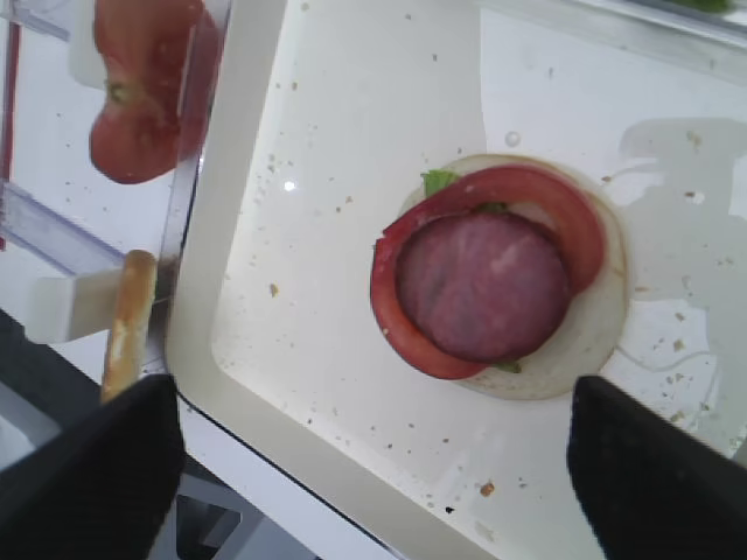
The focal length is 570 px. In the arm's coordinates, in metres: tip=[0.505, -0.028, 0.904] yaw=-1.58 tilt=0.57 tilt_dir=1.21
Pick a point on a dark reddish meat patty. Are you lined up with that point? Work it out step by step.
Dark reddish meat patty: at (483, 288)
Going straight down, the gripper lands at: (508, 316)
Offset right in the image ~ -0.009 m
Offset up in the image ~ 0.009 m
Image right, in the arm's axes = (cos(yaw), sin(yaw)) = (cos(-1.58), sin(-1.58)) = (-0.009, -1.000)
Image up, in the arm's axes = (-sin(yaw), cos(yaw)) = (1.000, -0.009)
Move = offset right * image right + offset up * image up = -0.009 * (-0.009, -1.000) + 0.009 * (1.000, -0.009) = (0.009, 0.009) m
Goal = tip + move = (0.505, -0.028) + (0.009, 0.009) = (0.514, -0.019) m
Length of the move = sqrt(0.009**2 + 0.009**2) = 0.013 m
Lined up (within 0.02 m)? 0.013 < 0.02, so yes
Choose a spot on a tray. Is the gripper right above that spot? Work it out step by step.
Tray: at (379, 92)
Going straight down, the gripper lands at: (508, 316)
Offset right in the image ~ -0.069 m
Offset up in the image ~ 0.079 m
Image right, in the arm's axes = (cos(yaw), sin(yaw)) = (cos(-1.58), sin(-1.58)) = (-0.009, -1.000)
Image up, in the arm's axes = (-sin(yaw), cos(yaw)) = (1.000, -0.009)
Move = offset right * image right + offset up * image up = -0.069 * (-0.009, -1.000) + 0.079 * (1.000, -0.009) = (0.080, 0.068) m
Goal = tip + move = (0.505, -0.028) + (0.080, 0.068) = (0.585, 0.040) m
Length of the move = sqrt(0.080**2 + 0.068**2) = 0.105 m
Lined up (within 0.02 m)? 0.105 >= 0.02, so no
